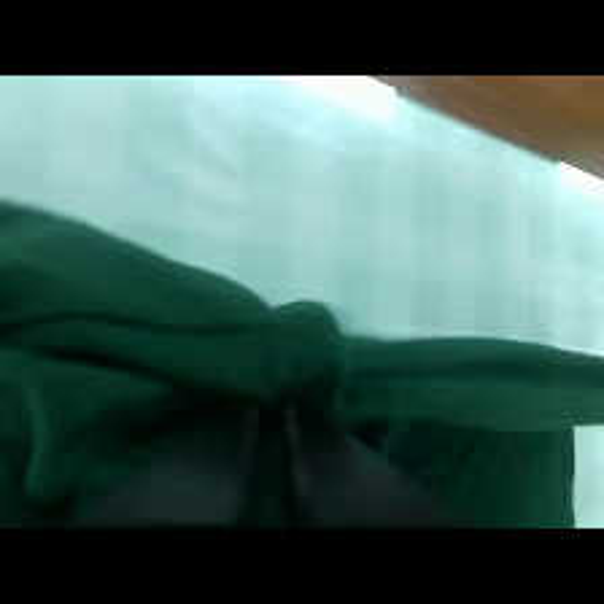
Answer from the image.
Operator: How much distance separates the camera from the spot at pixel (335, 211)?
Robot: The depth of the spot at pixel (335, 211) is 44 centimetres.
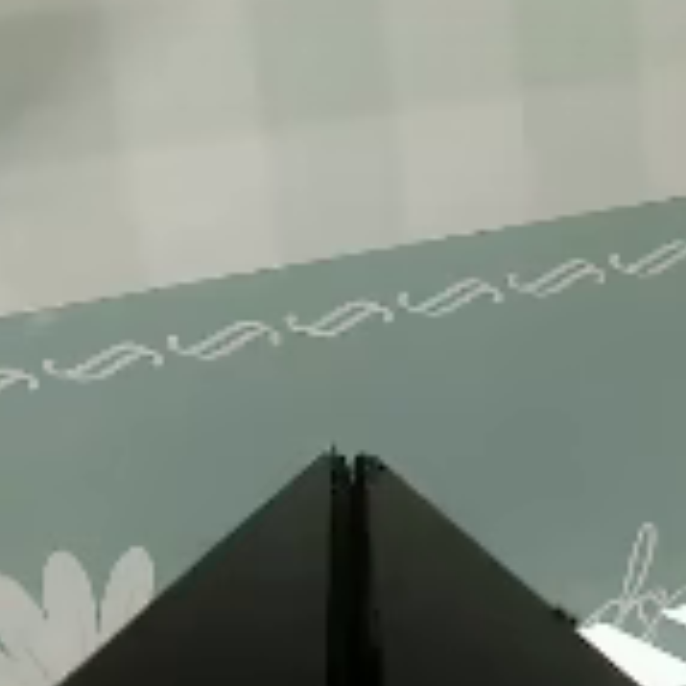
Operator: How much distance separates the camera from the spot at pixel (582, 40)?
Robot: The depth of the spot at pixel (582, 40) is 34 centimetres.
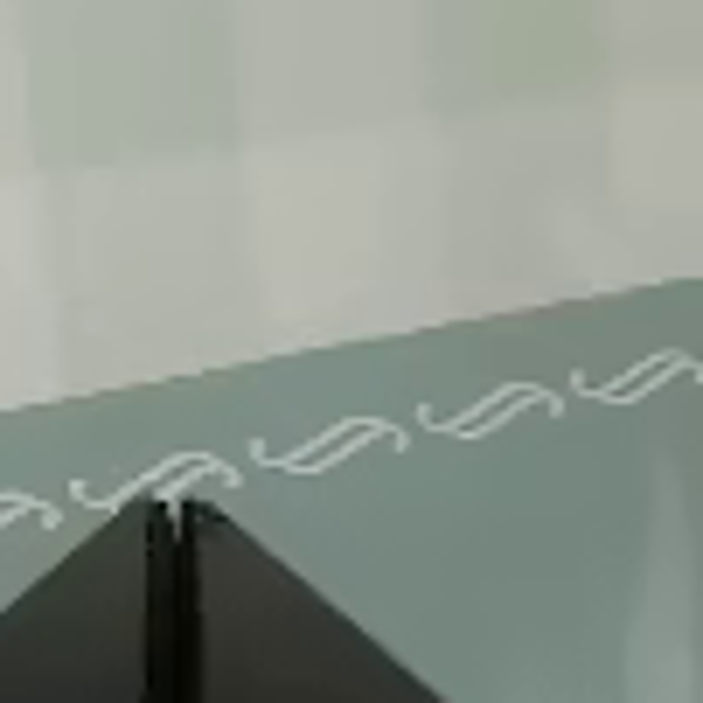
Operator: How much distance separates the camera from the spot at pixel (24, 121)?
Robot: The depth of the spot at pixel (24, 121) is 28 centimetres.
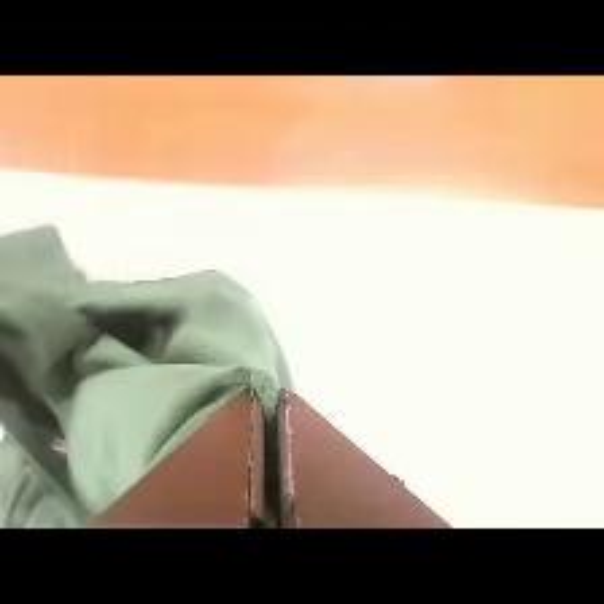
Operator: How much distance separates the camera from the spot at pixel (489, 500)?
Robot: The depth of the spot at pixel (489, 500) is 52 centimetres.
